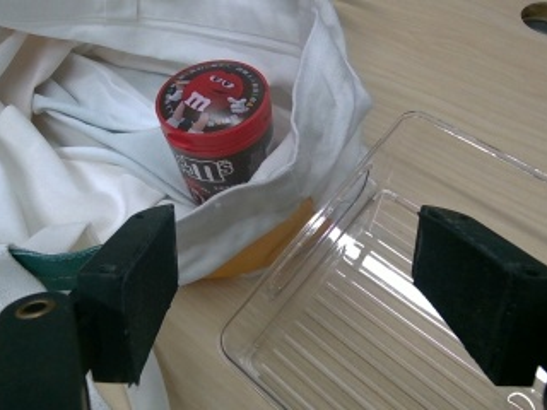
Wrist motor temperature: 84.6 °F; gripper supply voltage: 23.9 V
- How far off is the red lid @ column 216, row 128 from the spot at column 510, row 64, in centimetres? Answer in a sentence.
- It's about 27.8 cm.
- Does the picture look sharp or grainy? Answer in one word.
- Grainy
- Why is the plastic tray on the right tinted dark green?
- The plastic tray isn't green; it's clear and colourless.
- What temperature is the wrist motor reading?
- 84.6 °F
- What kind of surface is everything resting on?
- Everything is resting on a light wood-grain surface.
- Are the camera and the red lid @ column 216, row 128 more than 8.9 cm apart?
- yes
- delta depth the spot at column 376, row 322 vs the spot at column 137, row 349, in centimetres? Answer in a sentence.
- It's 14.8 cm farther away.
